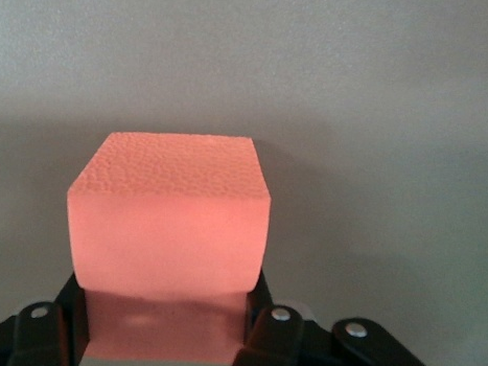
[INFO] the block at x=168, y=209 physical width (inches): 2.4
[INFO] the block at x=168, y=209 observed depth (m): 0.124
